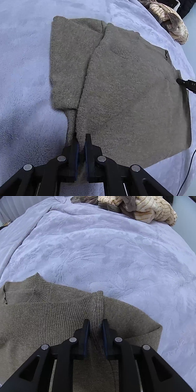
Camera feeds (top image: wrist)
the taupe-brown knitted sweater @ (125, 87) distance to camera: 16 cm
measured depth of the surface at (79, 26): 16 cm
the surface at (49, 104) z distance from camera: 11 cm
